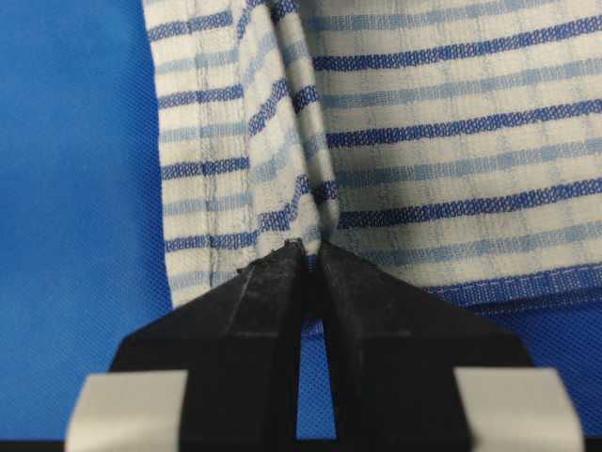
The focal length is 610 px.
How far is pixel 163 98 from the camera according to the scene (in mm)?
193

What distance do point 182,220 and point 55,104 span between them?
8.1 centimetres

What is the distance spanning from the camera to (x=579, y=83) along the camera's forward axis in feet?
0.622

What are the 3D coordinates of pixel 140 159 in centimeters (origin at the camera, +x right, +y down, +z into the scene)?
(-5.5, -2.7, 21.7)

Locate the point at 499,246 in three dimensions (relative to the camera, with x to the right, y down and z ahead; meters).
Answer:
(0.061, 0.003, 0.185)

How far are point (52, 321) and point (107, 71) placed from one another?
0.093 meters

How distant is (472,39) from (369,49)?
0.108 ft

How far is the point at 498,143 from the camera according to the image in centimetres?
18.8

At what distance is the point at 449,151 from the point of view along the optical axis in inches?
7.44

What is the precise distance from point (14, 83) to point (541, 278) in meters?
0.199

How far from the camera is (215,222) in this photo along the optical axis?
187 mm

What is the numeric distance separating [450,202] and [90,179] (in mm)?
126

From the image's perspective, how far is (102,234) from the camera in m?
0.218

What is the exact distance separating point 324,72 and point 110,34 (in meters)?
0.087

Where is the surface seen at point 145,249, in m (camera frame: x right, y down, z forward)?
(-0.053, 0.005, 0.212)

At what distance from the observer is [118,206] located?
8.55 inches

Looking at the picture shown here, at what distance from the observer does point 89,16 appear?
8.96 inches

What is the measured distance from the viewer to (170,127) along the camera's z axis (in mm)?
191
